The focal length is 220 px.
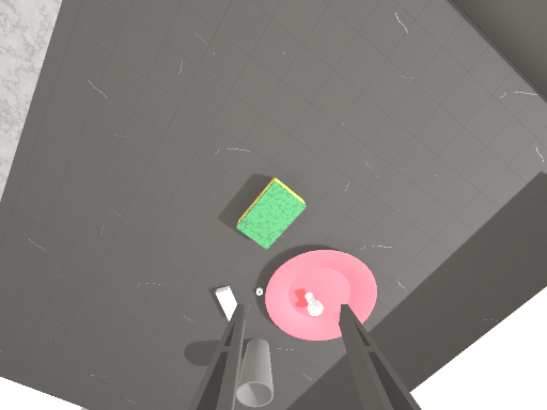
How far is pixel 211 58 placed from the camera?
0.33 meters

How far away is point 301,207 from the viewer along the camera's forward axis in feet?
1.22

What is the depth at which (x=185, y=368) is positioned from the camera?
538 mm

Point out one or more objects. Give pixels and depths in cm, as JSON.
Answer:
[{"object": "plate", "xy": [327, 288], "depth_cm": 46.0}, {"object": "cup", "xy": [255, 374], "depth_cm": 42.4}, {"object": "sponge", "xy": [270, 214], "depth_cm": 37.6}, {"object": "bolt", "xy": [313, 305], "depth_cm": 44.6}, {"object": "block", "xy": [227, 300], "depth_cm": 45.4}]

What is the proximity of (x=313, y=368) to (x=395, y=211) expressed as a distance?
1.398 feet

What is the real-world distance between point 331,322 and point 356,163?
34.2 centimetres

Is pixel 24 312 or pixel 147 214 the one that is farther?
pixel 24 312

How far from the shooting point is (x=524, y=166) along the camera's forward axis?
38.4cm

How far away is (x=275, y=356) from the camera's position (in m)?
0.53

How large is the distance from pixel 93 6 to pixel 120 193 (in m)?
0.27

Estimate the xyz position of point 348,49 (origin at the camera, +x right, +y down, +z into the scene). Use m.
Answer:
(0.111, -0.229, 0.328)

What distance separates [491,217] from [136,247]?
0.68m

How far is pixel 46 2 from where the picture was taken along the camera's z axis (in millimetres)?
1024

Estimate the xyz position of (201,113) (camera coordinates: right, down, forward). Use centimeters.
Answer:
(-11.5, -14.6, 35.5)

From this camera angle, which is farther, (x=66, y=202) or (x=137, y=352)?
(x=137, y=352)

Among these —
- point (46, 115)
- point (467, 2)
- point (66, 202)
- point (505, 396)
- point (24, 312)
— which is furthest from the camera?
point (505, 396)

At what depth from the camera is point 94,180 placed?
1.275 ft

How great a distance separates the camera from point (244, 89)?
344mm
